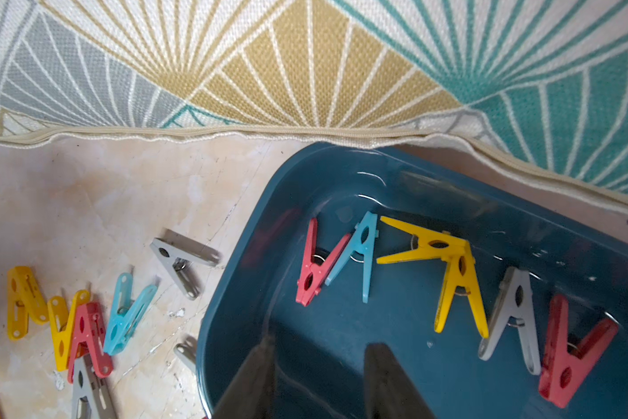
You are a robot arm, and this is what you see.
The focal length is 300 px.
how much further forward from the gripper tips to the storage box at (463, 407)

50 mm

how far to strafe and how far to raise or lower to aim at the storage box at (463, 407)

Right by 90 mm / down by 102 mm

